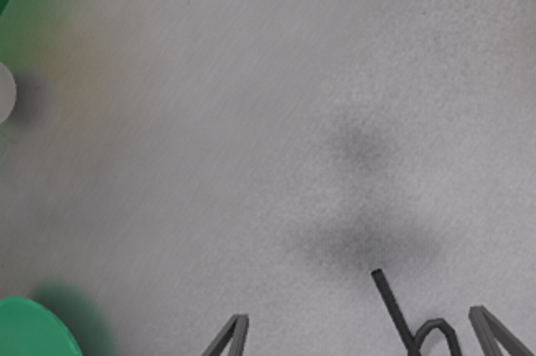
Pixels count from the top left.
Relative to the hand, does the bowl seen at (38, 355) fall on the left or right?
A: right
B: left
B
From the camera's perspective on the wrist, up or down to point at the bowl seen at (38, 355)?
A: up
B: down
B
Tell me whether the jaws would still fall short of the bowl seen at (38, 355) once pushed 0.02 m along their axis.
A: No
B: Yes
B
